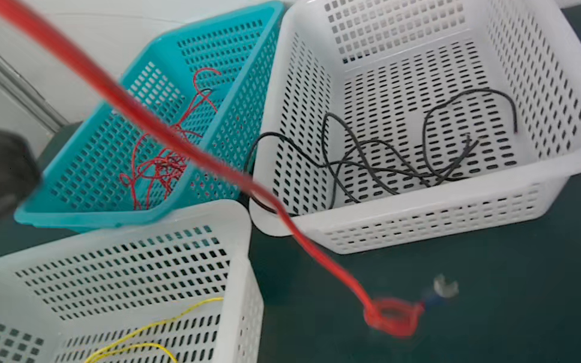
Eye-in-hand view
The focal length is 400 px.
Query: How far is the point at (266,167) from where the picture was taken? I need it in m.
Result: 0.355 m
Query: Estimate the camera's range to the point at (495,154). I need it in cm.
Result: 37.3 cm
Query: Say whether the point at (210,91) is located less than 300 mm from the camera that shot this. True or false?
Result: False
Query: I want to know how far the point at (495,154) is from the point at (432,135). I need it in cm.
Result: 7.1 cm
